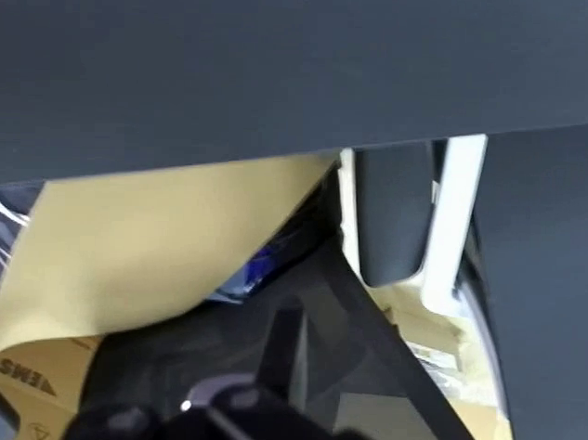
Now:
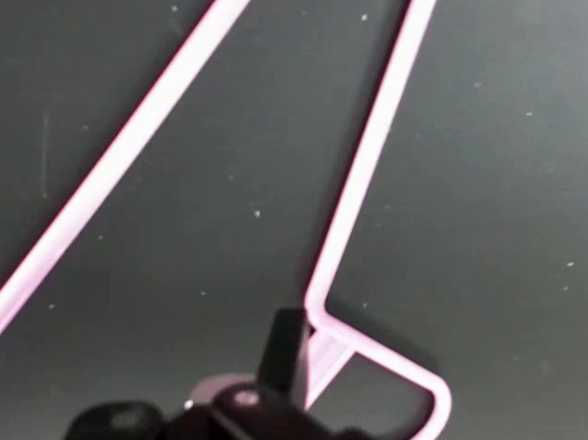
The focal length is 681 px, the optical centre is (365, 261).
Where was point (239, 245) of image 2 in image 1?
out of view
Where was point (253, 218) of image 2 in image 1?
out of view
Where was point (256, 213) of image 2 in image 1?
out of view
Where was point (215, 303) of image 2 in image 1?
out of view
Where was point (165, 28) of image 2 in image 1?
out of view
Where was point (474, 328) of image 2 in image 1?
out of view
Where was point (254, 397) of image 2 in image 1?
on the gripper
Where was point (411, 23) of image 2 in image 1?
out of view
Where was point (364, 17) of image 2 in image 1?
out of view
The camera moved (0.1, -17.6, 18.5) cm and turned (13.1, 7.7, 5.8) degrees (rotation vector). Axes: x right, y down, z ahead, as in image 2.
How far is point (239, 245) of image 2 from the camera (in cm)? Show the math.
Same point in image 1: out of view, so can't triangulate
Depth ≈ 22.9 cm
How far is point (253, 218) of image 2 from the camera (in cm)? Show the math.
Same point in image 1: out of view, so can't triangulate
Depth ≈ 22.6 cm
